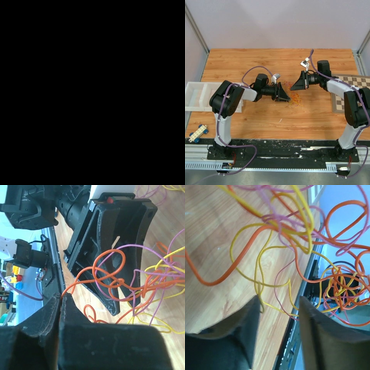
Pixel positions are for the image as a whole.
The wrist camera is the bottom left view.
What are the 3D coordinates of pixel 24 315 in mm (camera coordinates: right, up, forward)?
(-331, -182, 759)

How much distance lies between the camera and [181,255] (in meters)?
0.235

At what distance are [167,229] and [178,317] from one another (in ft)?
0.400

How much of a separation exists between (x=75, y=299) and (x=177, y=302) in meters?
0.248

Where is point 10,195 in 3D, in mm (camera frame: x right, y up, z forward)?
(-123, 125, 232)

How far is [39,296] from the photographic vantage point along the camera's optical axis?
0.610m

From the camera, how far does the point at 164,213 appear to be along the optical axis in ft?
0.860

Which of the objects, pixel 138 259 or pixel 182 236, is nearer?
pixel 138 259

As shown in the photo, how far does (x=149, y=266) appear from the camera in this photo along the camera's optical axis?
0.270 metres

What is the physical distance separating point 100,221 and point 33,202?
0.127m

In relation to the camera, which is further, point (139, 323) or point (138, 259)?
point (139, 323)

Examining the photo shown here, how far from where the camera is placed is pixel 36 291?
66.0 centimetres

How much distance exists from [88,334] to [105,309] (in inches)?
12.00

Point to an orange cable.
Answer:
(105,277)

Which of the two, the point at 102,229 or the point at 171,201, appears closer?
the point at 102,229

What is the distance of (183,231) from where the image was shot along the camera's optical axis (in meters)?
0.237

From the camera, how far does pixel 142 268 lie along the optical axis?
0.914 feet

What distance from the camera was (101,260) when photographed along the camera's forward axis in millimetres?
181
